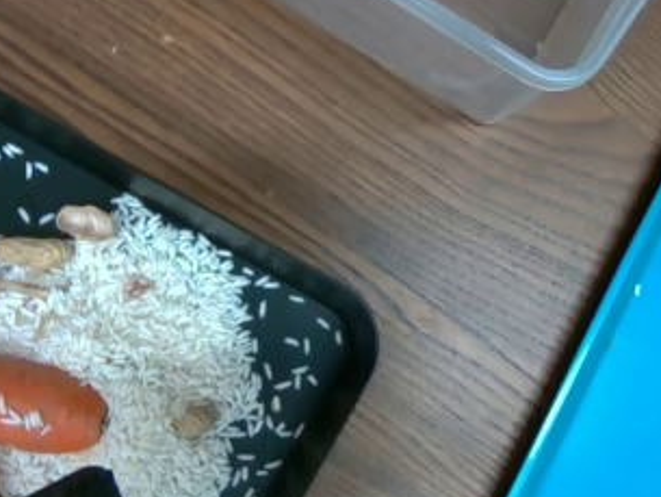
In the real scene, the point at (601, 259) and the point at (486, 320) are separated by 0.062 m, point to point.
The distance between the camera and the point at (399, 150) comes out to 0.313 m.
Along the camera's viewing axis, the point at (163, 398) is 0.294 m out.
The vector from the point at (399, 150) to the point at (11, 144) has a length of 0.156 m.
The distance from the point at (163, 398) to the point at (627, 68) is 0.253 m.
The camera sees the point at (11, 144) at a depth of 0.308 m.
The distance from the camera to the point at (486, 320) is 0.307 m.
